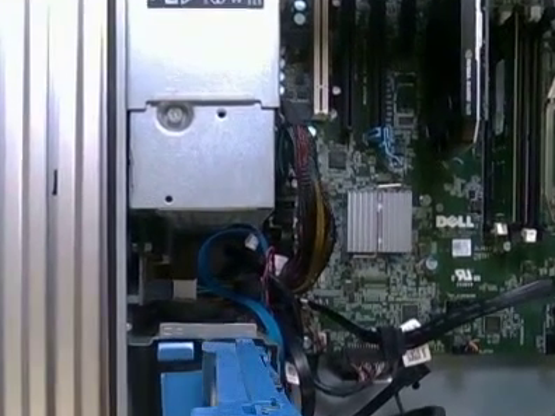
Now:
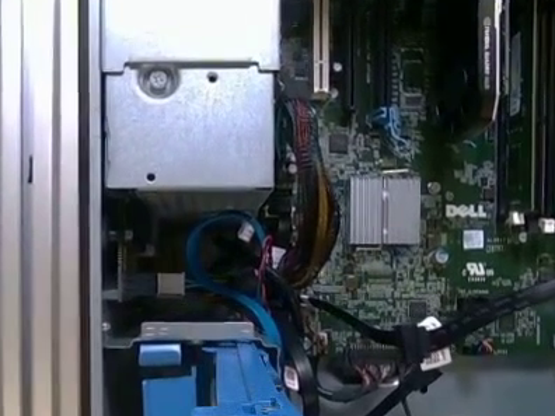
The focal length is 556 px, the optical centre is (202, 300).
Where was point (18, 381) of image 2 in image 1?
[44, 376]
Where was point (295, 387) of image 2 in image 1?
[295, 381]
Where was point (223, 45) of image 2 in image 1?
[231, 86]
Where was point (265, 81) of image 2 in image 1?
[267, 117]
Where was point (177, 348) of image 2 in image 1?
[190, 345]
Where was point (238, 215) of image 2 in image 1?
[245, 228]
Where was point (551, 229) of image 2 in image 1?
[532, 238]
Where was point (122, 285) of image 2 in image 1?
[143, 290]
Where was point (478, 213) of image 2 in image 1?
[466, 224]
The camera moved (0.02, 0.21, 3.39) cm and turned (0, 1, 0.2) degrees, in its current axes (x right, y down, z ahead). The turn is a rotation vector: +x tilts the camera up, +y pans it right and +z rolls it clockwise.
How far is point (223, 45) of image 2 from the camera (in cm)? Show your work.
In image 1: (231, 86)
Lens distortion: small
With the camera's turn undone = (231, 86) rotated by (0, -1, -0.2) degrees = (221, 86)
Disparity in y = 86 − 45 = 41 px
Pixels from centre = 86 − 300 = -214 px
Depth = (focal length × move down − pixels from centre × move ahead) ÷ disparity = (556 × 0.21 − (-214) × 3.39) ÷ 41 = (116.76 − (-725.46)) ÷ 41 = 842.22 ÷ 41 = 20.5 cm
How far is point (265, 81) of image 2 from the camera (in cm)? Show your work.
In image 1: (267, 117)
Lens distortion: small
With the camera's turn undone = (267, 117) rotated by (0, -1, -0.2) degrees = (257, 117)
Disparity in y = 117 − 81 = 36 px
Pixels from centre = 117 − 300 = -183 px
Depth = (focal length × move down − pixels from centre × move ahead) ÷ disparity = (556 × 0.21 − (-183) × 3.39) ÷ 36 = (116.76 − (-620.37)) ÷ 36 = 737.13 ÷ 36 = 20.5 cm
